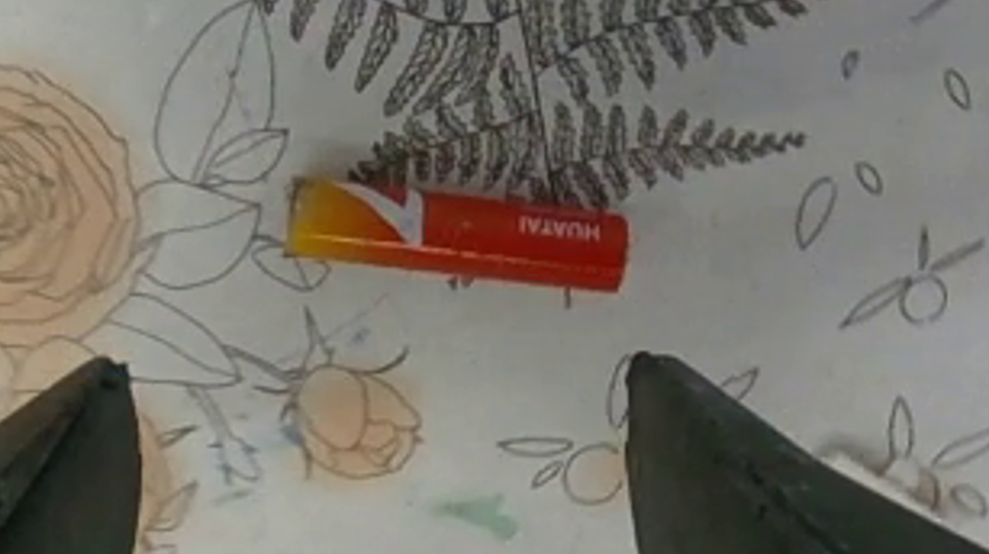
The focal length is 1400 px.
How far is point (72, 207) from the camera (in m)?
0.182
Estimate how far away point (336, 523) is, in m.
0.200
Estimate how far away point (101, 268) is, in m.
0.185
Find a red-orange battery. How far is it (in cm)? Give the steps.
Pixel: (378, 227)
Edges: (290, 214), (626, 255)
Size in pixels = sqrt((626 - 290)**2 + (255 - 214)**2) = 338 px
True size ~ 4.4 cm
Distance = focal length * true size / size in pixels = 1400 * 4.4 / 338 = 18.2 cm
